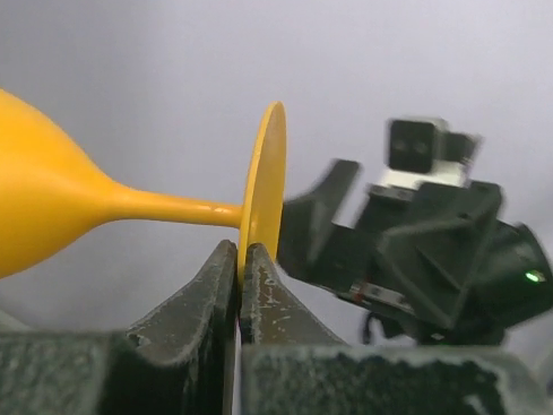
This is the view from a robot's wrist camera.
Taking point (22, 245) as the reference, point (310, 232) is farther away by 8in.
Taking point (421, 310) as the reference, point (256, 129) is farther away by 17in.
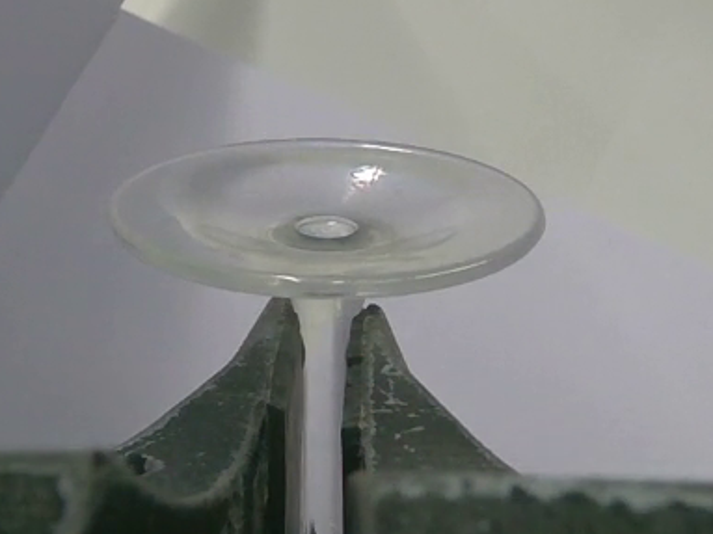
Taking point (578, 458) as the reference, point (107, 43) is farther away by 8in.
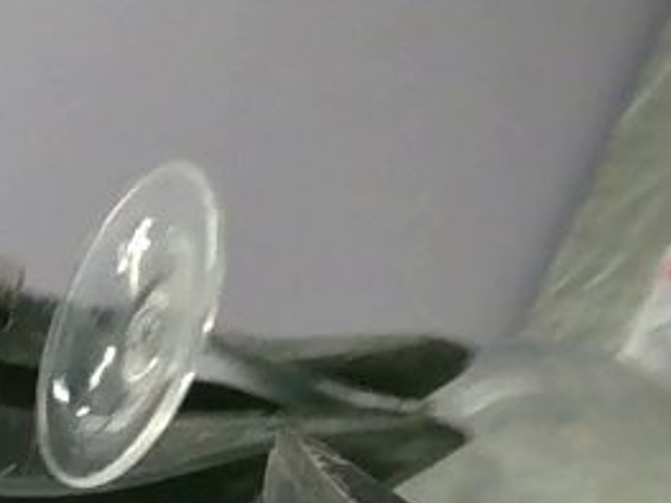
Taking point (113, 496) as the reference, point (289, 49) is farther away by 18in.
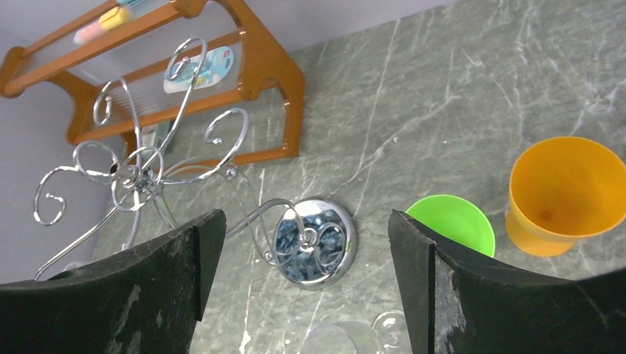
Taking point (204, 252) as the reference, point (125, 215) is farther away by 26in.
